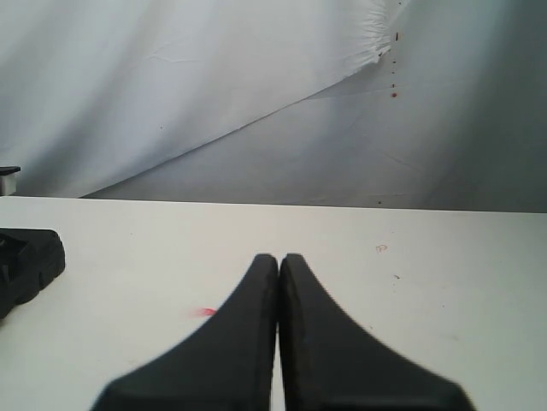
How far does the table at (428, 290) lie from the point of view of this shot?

about 19.4 inches

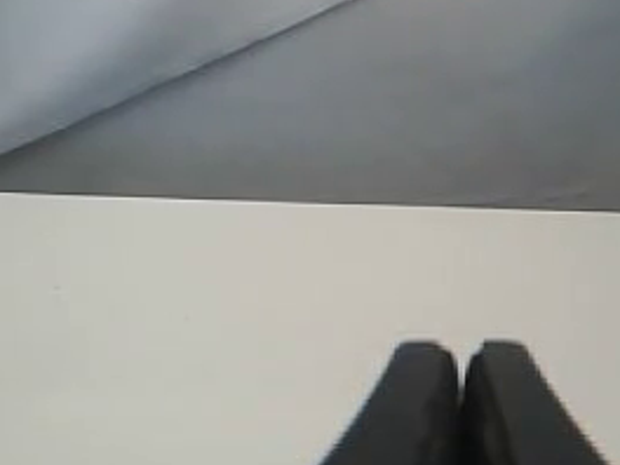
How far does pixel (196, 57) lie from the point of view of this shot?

about 39.7 inches

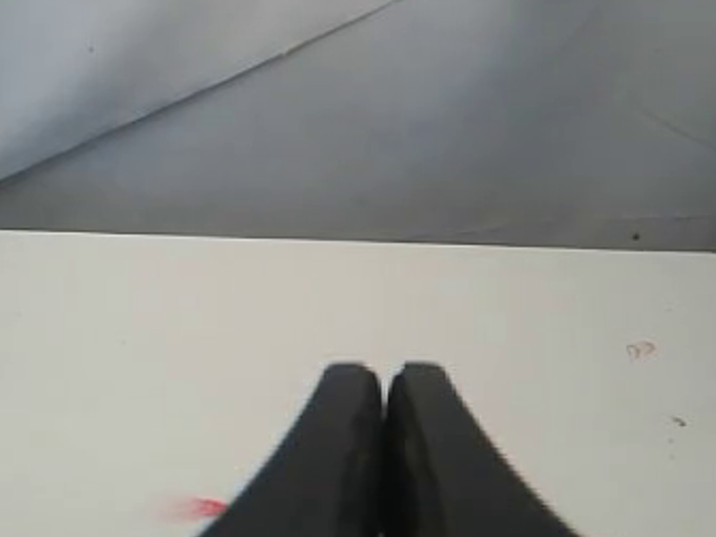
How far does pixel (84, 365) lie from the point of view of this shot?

about 23.5 inches

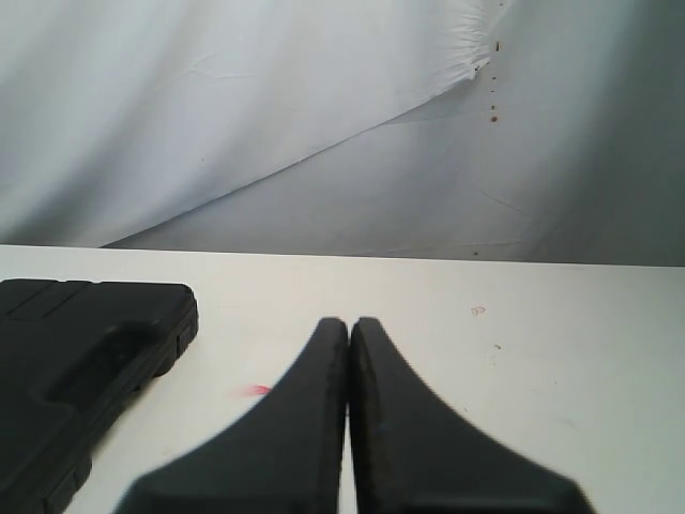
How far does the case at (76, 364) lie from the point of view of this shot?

about 16.5 inches

